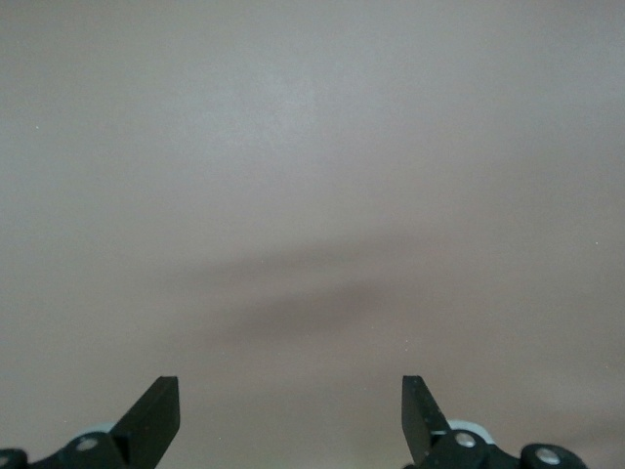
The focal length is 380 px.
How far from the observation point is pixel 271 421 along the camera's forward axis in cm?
61.4

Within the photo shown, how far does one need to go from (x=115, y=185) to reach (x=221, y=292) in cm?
21.3

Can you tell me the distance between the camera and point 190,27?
1.632 feet

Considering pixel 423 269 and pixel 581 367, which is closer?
pixel 423 269

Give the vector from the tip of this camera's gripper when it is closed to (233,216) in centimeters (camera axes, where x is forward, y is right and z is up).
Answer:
(38.4, -10.8, 9.5)

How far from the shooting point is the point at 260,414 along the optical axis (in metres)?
0.610

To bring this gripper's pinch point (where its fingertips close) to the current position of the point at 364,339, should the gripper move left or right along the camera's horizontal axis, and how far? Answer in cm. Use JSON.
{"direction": "right", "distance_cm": 8.8}

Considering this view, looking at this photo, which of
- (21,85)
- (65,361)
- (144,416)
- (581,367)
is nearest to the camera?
(144,416)

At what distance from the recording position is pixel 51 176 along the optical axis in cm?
51.9

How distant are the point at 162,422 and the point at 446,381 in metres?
0.584

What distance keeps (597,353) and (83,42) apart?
0.911 meters

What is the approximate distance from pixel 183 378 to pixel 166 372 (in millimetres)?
27

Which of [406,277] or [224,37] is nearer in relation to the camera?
[224,37]

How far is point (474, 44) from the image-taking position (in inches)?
20.74

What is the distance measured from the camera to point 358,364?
0.607 meters

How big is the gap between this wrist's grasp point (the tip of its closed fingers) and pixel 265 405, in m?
0.494

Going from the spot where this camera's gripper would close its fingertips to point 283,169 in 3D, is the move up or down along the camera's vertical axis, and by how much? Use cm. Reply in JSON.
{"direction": "up", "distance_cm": 16.1}

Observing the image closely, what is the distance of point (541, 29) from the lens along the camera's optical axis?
1.737ft

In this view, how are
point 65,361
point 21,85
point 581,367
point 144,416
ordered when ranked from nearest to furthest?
point 144,416, point 21,85, point 65,361, point 581,367

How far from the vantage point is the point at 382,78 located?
0.527 meters

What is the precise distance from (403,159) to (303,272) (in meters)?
0.222

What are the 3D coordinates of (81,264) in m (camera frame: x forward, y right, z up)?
(0.545, -0.339, -0.037)

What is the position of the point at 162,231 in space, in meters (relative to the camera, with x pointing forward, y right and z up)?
(0.544, -0.221, 0.011)

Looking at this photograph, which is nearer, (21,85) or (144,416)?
(144,416)

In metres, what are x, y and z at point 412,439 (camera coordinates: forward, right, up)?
(0.130, 0.034, -0.070)

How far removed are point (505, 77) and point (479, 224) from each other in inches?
8.40

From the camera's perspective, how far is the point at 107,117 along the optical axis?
1.675 feet
